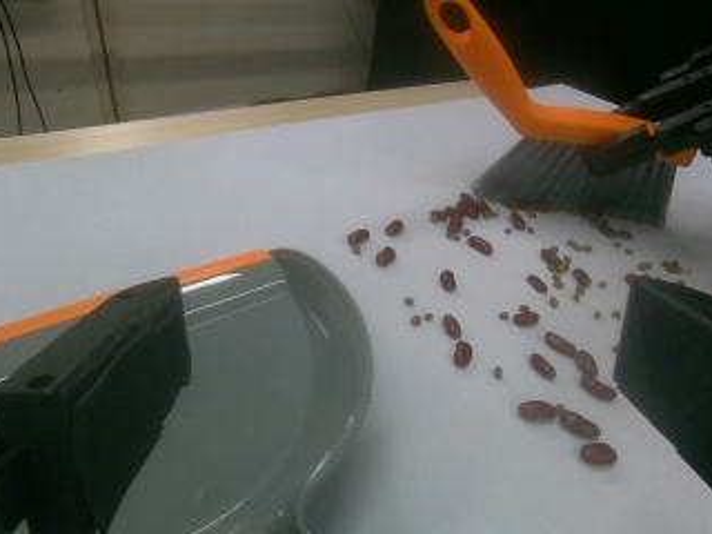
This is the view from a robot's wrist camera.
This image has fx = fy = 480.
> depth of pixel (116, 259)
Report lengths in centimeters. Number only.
25.6
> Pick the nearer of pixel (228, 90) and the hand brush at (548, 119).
hand brush at (548, 119)
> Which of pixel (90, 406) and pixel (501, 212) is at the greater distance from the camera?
pixel (501, 212)
